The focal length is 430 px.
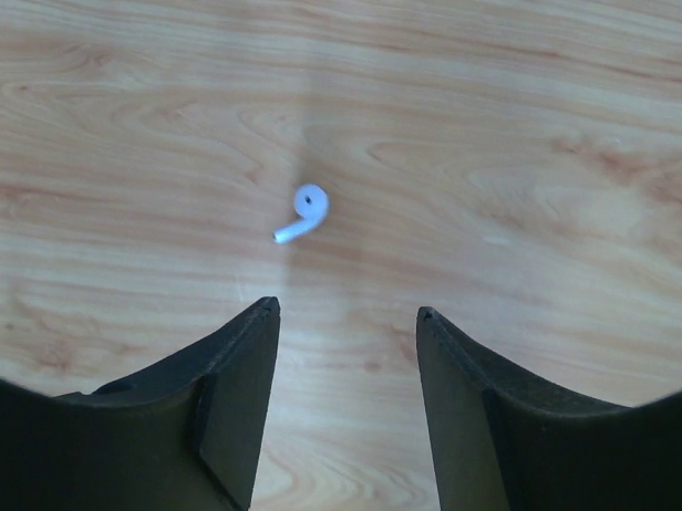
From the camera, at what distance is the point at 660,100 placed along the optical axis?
19.3 centimetres

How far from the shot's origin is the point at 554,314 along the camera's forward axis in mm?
212

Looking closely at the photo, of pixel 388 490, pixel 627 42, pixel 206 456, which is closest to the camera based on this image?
pixel 206 456

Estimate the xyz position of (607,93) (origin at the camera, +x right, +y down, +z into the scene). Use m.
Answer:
(0.121, -0.074, 0.193)

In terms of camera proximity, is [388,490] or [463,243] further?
[388,490]

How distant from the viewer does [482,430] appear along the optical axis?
71mm

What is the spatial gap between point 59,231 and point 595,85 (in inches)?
10.43

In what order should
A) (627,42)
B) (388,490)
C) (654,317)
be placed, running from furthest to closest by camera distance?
1. (388,490)
2. (654,317)
3. (627,42)

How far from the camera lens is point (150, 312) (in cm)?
22.0

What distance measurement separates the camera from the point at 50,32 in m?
0.199

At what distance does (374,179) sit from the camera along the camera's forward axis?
20.4 centimetres

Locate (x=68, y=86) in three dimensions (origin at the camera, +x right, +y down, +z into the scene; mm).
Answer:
(-128, -79, 203)

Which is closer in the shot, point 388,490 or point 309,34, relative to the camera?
point 309,34

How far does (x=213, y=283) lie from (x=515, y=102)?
0.168 m

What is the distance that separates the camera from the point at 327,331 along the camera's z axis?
0.218m

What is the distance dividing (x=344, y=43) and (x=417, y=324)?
132 mm

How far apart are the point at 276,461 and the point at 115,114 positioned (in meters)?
0.194

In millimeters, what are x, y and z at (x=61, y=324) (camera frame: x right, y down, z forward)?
(-145, 36, 223)

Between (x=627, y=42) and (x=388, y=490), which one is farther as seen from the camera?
(x=388, y=490)

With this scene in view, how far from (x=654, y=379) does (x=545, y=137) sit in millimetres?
136

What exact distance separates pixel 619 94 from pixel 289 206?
16.0 centimetres

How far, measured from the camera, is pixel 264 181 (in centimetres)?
20.7

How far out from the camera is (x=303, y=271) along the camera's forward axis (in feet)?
0.699
